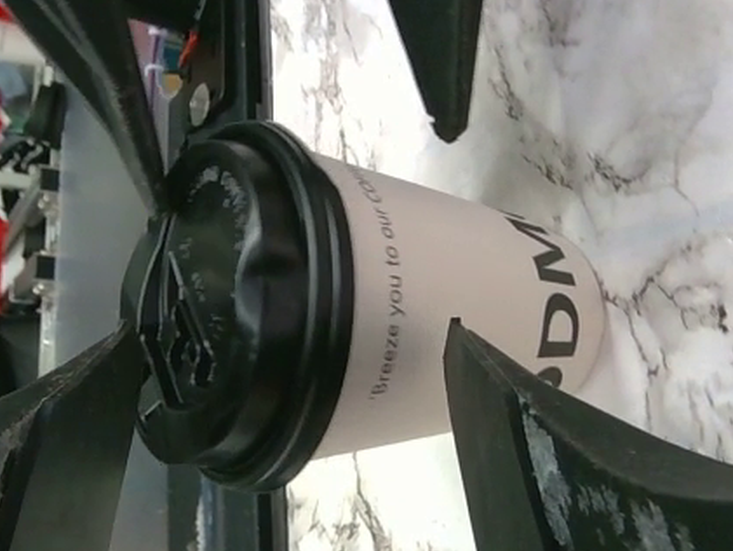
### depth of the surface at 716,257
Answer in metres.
About 0.186 metres.

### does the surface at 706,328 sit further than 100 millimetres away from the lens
Yep.

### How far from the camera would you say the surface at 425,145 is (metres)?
About 0.283 metres.

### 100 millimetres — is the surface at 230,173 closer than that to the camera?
Nope.

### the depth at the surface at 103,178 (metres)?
About 0.678 metres.

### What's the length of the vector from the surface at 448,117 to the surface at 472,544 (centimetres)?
About 14.9 centimetres.

